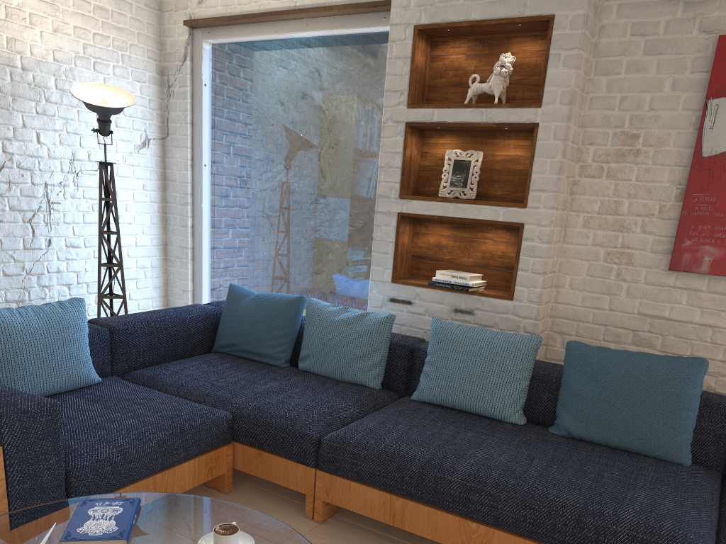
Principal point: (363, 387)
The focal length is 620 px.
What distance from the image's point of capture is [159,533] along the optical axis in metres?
1.66

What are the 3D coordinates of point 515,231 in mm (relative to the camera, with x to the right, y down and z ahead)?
(772, -792, 3137)

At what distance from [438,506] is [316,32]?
2.82 m

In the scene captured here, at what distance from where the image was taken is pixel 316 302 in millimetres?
3267

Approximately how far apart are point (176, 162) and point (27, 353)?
222 centimetres

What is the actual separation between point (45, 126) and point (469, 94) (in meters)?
2.39

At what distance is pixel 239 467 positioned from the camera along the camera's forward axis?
277 centimetres

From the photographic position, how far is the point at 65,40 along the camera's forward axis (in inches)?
139

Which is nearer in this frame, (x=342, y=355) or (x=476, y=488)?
(x=476, y=488)

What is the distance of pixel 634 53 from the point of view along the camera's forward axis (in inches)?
107

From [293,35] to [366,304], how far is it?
1630mm

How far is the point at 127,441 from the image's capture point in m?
2.28

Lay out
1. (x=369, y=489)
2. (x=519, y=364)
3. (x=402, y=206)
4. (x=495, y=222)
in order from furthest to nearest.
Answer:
1. (x=402, y=206)
2. (x=495, y=222)
3. (x=519, y=364)
4. (x=369, y=489)

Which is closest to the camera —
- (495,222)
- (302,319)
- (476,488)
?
(476,488)

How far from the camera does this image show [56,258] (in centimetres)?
375

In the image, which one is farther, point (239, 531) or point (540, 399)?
point (540, 399)

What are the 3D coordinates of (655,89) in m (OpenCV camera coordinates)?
(1.28, -1.30, 2.70)

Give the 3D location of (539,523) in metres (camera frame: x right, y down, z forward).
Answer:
(0.59, 0.45, 2.06)

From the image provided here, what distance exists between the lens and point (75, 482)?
6.79ft

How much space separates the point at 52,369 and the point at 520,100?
2.48 meters

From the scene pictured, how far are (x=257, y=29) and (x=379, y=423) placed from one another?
2648mm

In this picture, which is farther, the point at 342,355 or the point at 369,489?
the point at 342,355

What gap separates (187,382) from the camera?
295cm
